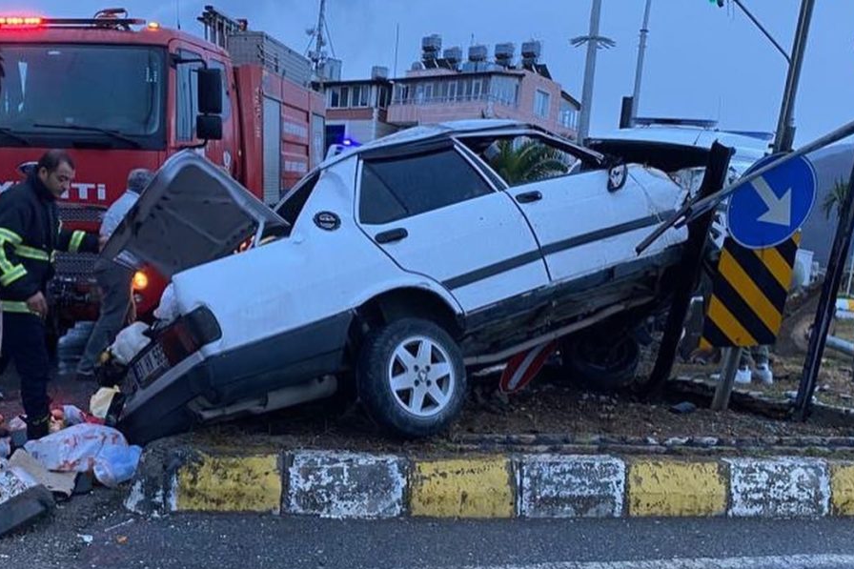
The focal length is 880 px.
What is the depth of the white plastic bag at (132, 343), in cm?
529.7
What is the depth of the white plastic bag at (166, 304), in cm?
459.0
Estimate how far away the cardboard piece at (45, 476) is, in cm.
449.2
